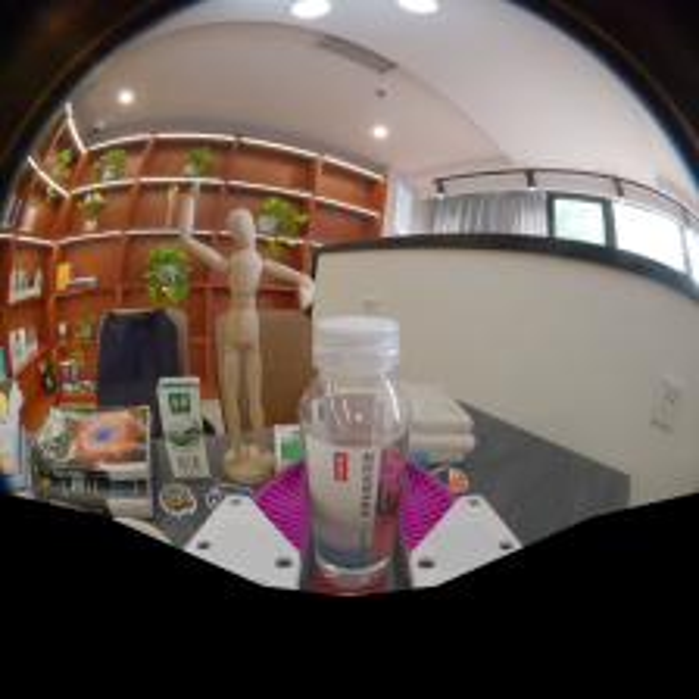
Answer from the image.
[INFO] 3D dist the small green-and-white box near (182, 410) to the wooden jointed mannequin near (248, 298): 0.152 m
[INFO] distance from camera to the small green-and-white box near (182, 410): 0.265 m
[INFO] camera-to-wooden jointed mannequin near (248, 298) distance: 0.284 m
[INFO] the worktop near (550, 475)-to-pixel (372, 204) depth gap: 2.280 m
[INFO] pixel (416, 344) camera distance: 0.797 m
